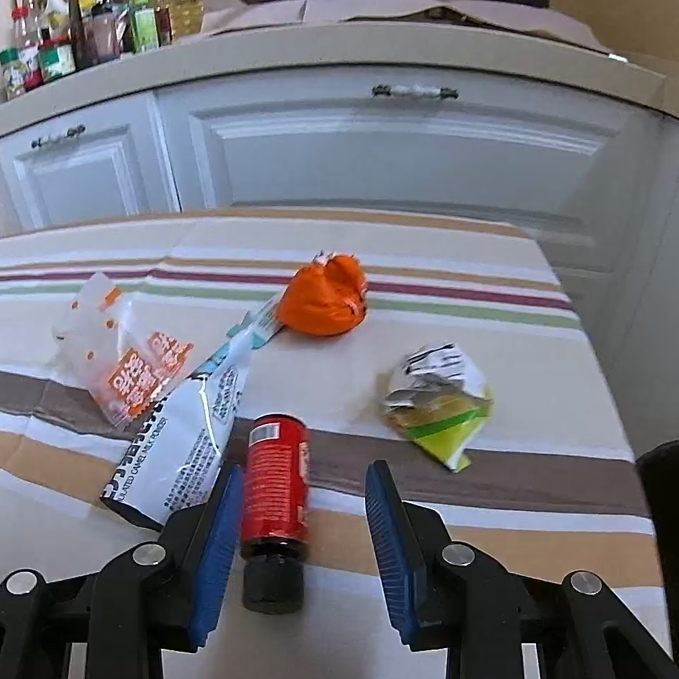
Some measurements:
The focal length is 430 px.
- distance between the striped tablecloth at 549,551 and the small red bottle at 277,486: 10 centimetres.
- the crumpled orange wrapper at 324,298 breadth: 4 centimetres.
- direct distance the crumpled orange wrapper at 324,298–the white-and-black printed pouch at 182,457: 10 centimetres.
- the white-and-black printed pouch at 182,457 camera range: 14 centimetres.
